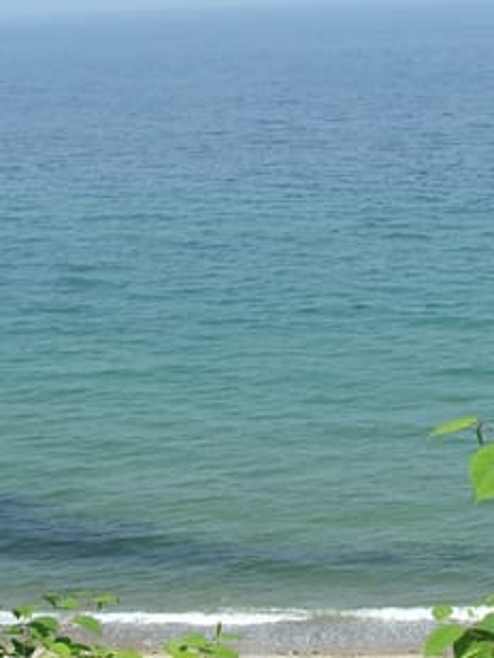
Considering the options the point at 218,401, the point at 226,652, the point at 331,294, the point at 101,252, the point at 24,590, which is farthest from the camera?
the point at 101,252

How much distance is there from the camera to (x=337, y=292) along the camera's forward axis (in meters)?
42.7

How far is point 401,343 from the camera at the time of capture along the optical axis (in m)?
36.4

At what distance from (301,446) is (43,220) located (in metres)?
30.4

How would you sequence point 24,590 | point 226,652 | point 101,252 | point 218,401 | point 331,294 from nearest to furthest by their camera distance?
point 226,652
point 24,590
point 218,401
point 331,294
point 101,252

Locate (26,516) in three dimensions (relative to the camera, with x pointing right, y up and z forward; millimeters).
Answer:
(-3330, -2831, 24411)

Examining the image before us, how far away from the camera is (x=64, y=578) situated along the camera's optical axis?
21.0 metres

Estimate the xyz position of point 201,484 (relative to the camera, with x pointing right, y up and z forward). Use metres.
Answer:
(-0.74, -2.50, 25.98)

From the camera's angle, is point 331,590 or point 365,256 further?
point 365,256

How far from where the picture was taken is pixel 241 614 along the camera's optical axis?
19856mm

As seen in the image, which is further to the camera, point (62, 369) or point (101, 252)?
point (101, 252)

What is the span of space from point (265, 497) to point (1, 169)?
47632 mm

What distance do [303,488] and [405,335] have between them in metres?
12.3

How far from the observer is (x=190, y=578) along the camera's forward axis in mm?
21199

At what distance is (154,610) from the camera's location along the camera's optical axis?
1988 centimetres

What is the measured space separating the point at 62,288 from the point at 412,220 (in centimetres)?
1343

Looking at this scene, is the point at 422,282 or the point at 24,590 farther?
the point at 422,282

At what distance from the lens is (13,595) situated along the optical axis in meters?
20.4

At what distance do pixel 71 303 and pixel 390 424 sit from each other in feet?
52.0

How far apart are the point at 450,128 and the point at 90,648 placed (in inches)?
2963

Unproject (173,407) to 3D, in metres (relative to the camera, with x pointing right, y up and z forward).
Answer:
(-1.44, -1.55, 31.76)

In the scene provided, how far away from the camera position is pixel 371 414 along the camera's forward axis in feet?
99.0

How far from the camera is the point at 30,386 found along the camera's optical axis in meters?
34.4
